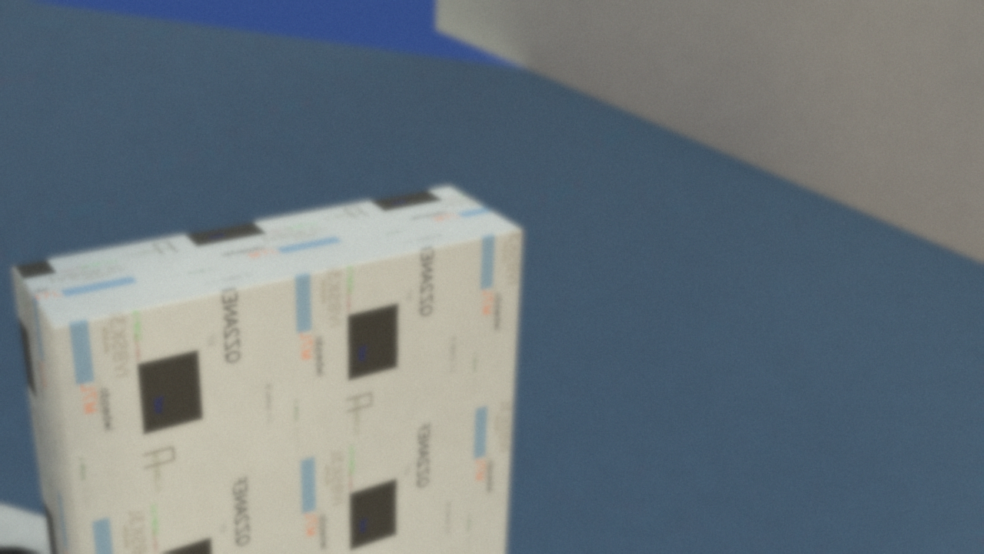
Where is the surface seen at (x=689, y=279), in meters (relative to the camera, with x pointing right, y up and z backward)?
(0.508, -0.007, -3.110)

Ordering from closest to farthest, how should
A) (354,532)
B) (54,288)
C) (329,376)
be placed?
(54,288), (329,376), (354,532)

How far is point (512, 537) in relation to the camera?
208.8 cm

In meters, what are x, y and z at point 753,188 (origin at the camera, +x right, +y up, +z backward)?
(0.812, 0.273, -3.759)

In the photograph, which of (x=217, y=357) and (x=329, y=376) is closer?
(x=217, y=357)

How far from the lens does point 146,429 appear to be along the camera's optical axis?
0.44m

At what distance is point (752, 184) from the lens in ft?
12.46

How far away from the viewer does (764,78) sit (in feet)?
12.65

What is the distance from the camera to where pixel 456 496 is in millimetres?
544

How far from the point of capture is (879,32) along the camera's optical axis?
11.276 feet

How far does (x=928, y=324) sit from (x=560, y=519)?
1258 millimetres

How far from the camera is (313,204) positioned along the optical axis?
3.49 metres

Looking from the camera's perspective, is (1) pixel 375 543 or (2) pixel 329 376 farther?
(1) pixel 375 543

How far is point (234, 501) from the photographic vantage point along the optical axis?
0.48 metres

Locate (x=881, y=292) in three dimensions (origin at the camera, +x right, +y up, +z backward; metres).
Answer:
(0.992, -0.038, -3.088)

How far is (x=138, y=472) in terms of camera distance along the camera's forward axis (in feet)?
1.47

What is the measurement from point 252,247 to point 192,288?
0.04 metres

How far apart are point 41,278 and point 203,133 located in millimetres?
3716

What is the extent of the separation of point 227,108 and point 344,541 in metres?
3.96

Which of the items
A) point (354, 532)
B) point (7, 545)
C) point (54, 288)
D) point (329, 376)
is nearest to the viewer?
point (54, 288)

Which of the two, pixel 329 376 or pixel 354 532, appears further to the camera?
pixel 354 532

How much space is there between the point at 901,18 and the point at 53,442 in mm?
3284

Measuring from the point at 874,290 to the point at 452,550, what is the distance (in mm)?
2728
